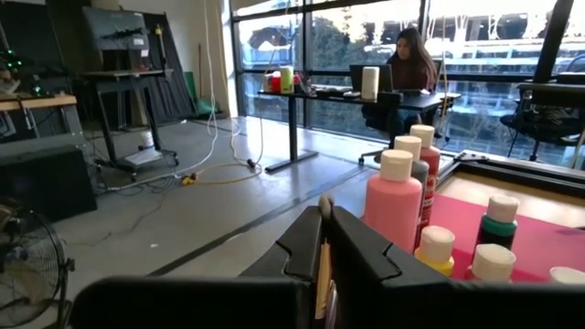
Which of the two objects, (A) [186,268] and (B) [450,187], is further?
(A) [186,268]

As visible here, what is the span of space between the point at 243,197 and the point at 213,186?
364 mm

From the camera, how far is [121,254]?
1.730 m

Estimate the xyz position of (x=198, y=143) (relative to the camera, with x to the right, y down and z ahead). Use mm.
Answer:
(-1263, -320, 3871)

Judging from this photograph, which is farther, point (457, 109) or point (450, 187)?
point (457, 109)

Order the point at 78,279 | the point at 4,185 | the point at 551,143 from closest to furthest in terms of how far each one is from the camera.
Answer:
1. the point at 78,279
2. the point at 4,185
3. the point at 551,143

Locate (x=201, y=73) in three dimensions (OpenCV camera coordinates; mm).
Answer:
(-1603, -1607, 5044)

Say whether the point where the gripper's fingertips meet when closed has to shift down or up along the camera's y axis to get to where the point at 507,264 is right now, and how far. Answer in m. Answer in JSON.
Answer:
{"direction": "down", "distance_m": 0.055}

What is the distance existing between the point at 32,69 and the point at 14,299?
6.829 ft

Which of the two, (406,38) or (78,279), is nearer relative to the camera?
(78,279)

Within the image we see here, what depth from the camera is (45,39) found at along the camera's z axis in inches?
145.85

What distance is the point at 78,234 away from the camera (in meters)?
1.931

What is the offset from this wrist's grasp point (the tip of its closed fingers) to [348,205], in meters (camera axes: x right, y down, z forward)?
(0.399, 0.270, 2.161)

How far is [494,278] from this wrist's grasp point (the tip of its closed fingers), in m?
0.197

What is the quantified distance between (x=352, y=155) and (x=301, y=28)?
78.30 inches

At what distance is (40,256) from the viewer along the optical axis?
1.350 meters

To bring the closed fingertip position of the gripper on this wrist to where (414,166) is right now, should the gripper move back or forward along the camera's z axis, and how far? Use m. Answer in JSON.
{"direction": "forward", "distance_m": 0.198}

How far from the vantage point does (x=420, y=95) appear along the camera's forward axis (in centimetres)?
221.7

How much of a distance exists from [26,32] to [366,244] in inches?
198.33

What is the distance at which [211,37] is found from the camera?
4.748m

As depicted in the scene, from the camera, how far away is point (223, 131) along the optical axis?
442.4 centimetres

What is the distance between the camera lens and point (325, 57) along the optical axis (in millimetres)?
3928

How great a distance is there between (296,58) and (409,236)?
4.257 m

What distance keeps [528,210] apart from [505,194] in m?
0.063

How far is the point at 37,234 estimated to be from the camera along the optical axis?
146.6 cm

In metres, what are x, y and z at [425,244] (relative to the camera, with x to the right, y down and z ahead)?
(0.114, 0.068, 0.258)

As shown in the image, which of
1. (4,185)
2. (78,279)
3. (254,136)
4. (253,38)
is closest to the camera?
(78,279)
